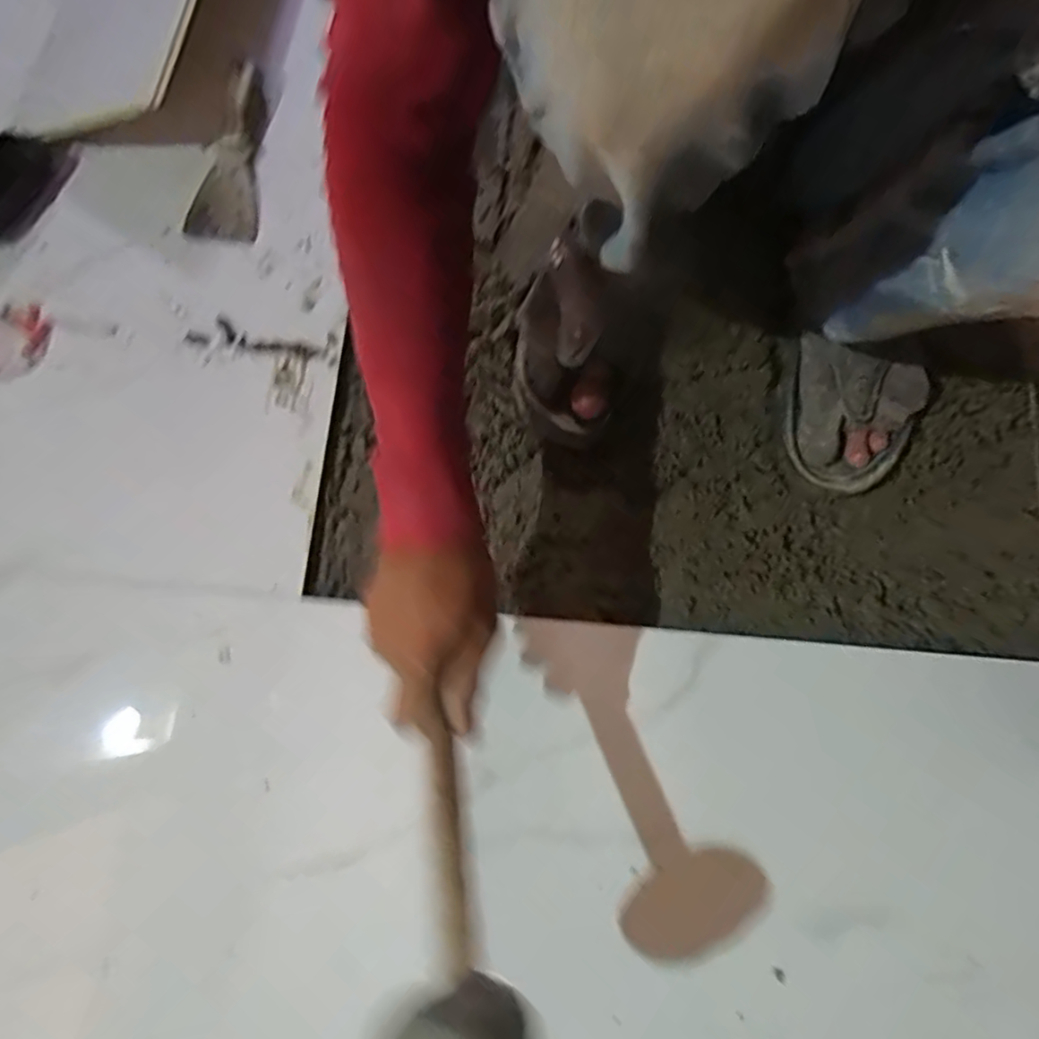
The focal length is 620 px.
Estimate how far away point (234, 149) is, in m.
0.581
